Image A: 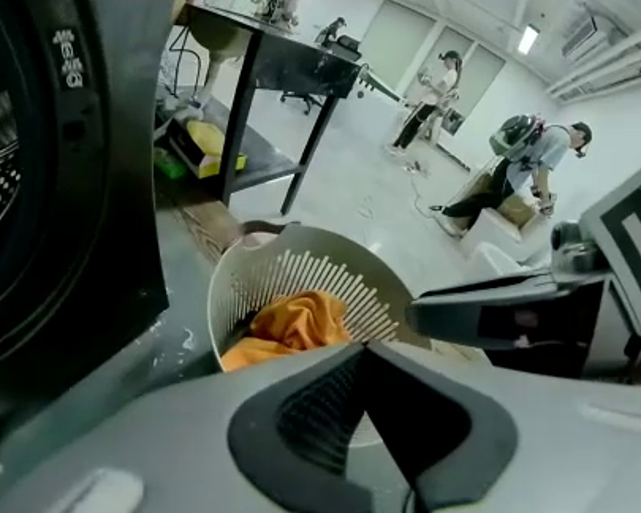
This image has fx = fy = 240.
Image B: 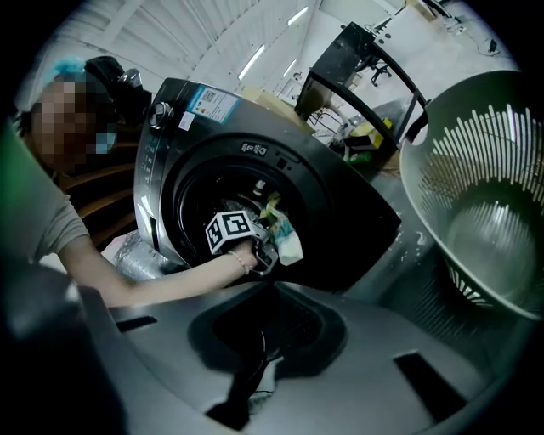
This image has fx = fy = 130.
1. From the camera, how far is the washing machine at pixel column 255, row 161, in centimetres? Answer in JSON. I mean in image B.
{"estimate_cm": 25.9}
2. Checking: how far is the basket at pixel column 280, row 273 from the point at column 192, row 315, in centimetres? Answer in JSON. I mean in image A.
{"estimate_cm": 26.0}
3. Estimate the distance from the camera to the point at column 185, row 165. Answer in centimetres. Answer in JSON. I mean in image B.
{"estimate_cm": 25.8}
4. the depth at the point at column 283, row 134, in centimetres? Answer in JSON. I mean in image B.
{"estimate_cm": 23.0}
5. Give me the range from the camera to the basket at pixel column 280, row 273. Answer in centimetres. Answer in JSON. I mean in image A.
{"estimate_cm": 50.1}
